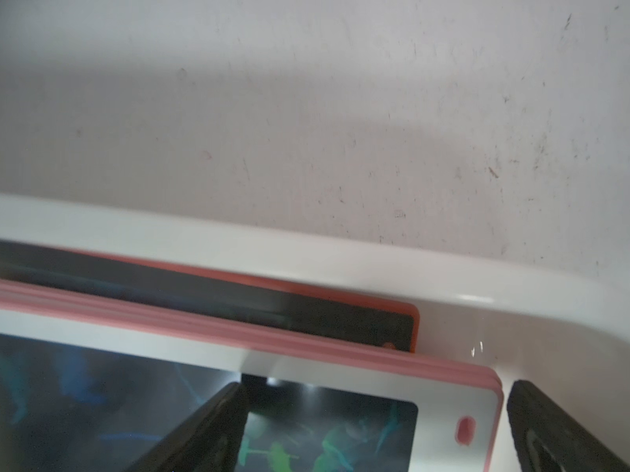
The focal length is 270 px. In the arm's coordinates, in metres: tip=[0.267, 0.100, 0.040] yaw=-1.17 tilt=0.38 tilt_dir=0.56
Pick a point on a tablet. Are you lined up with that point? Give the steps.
Tablet: at (100, 369)
Where the gripper would land: (353, 391)
Offset right in the image ≈ -0.088 m
Offset up in the image ≈ 0.008 m
Image right, in the arm's axes = (cos(yaw), sin(yaw)) = (cos(-1.17), sin(-1.17)) = (0.390, -0.921)
Image up, in the arm's axes = (-sin(yaw), cos(yaw)) = (0.921, 0.390)
Move = offset right × image right + offset up × image up = -0.088 × (0.390, -0.921) + 0.008 × (0.921, 0.390) = (-0.027, 0.084) m
Target = tip + move = (0.267, 0.100) + (-0.027, 0.084) = (0.240, 0.184) m
Distance to move = √((-0.027)² + 0.084²) = 0.088 m
Lined up (within 0.02 m)? 0.088 ≥ 0.02, so no
